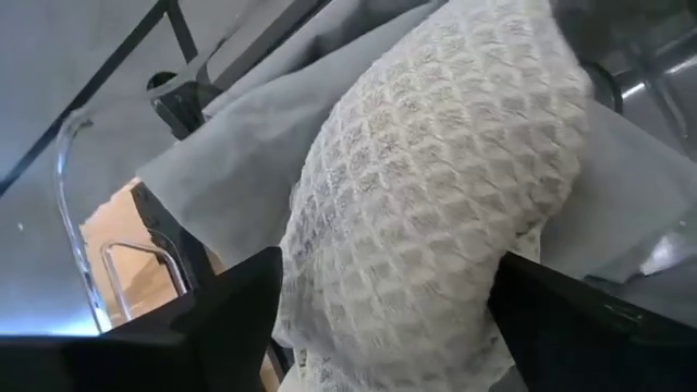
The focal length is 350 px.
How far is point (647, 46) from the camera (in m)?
0.140
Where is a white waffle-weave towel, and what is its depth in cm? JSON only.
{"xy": [437, 207], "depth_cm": 8.7}
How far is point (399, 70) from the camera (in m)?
0.098
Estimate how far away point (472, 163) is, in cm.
8.7
